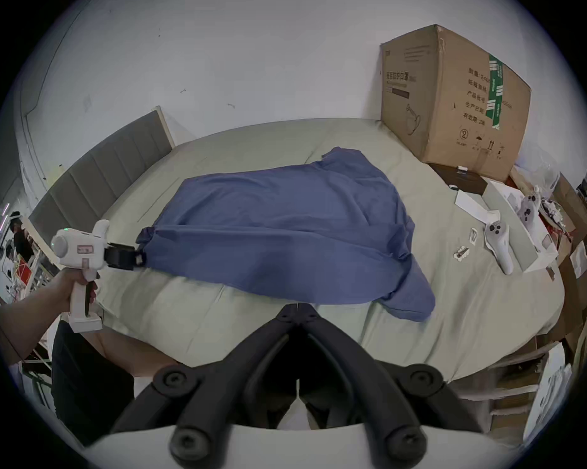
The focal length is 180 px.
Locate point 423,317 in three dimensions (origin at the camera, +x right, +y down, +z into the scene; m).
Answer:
(0.182, 0.117, 0.191)

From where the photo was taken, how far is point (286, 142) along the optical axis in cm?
66.6

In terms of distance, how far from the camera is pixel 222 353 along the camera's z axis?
20.0 centimetres

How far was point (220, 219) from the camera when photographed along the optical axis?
0.378 meters

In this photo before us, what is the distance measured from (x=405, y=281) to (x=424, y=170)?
428mm

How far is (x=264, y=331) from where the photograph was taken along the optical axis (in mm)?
80

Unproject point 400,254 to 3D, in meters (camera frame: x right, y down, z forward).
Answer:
(0.174, 0.033, 0.257)

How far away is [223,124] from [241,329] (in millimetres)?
1256

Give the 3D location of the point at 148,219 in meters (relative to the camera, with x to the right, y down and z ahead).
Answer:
(-0.462, -0.047, 0.450)

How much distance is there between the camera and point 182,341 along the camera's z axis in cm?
21.0

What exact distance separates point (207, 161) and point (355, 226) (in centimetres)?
65.4

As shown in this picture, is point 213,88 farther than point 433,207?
Yes

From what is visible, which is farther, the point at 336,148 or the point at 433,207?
the point at 336,148

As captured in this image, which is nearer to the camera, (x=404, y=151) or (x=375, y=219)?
(x=375, y=219)

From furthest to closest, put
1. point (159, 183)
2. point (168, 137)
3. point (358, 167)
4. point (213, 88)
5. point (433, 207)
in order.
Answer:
point (168, 137) → point (213, 88) → point (159, 183) → point (358, 167) → point (433, 207)

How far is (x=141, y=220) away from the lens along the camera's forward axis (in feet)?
1.492

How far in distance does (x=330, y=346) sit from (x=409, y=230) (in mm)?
313

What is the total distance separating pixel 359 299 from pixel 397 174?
388 millimetres

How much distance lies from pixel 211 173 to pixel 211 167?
0.187 ft

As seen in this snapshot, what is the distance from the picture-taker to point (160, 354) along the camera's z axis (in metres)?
0.191

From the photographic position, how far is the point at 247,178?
18.36 inches

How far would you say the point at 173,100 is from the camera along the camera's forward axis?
849mm

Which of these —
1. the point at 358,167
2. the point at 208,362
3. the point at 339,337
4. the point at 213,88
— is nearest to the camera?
the point at 339,337
